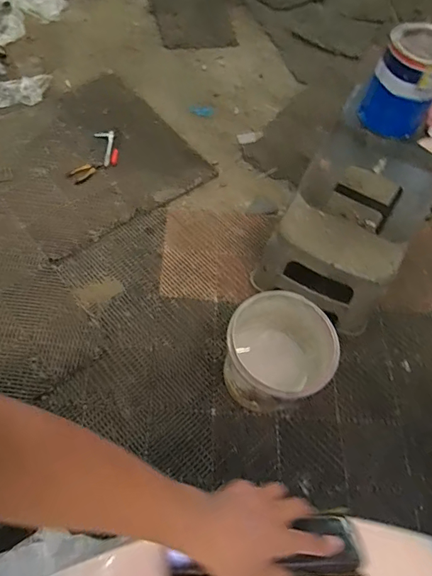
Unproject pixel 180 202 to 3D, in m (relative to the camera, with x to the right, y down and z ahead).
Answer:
(-0.147, -0.348, 1.746)

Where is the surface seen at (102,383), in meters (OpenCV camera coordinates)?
(-0.361, 0.305, 1.331)

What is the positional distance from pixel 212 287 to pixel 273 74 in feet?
4.28

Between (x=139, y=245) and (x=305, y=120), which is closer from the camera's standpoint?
(x=139, y=245)

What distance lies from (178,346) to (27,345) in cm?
49.3

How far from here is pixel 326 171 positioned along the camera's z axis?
4.338 ft

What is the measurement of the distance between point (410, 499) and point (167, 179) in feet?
4.64

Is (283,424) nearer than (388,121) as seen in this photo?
No

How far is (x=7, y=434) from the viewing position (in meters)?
0.30

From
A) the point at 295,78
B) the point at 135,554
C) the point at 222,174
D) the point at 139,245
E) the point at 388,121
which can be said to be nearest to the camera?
the point at 135,554

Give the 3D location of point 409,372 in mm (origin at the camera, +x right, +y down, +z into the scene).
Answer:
(652, 288, 1475)

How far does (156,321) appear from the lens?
1.47 m

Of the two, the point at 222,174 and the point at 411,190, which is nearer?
the point at 411,190

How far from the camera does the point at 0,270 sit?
4.812 ft

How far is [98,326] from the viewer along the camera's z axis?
140.8 cm

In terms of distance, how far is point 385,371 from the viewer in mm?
1407

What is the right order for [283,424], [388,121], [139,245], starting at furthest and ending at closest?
1. [139,245]
2. [283,424]
3. [388,121]

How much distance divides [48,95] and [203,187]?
84.8cm

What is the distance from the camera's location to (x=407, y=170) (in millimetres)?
1172

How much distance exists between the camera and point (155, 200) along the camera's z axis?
172.4 centimetres

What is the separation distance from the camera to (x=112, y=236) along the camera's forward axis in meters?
1.60

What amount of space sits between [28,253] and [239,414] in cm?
93.3

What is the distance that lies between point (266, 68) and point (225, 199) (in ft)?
3.04
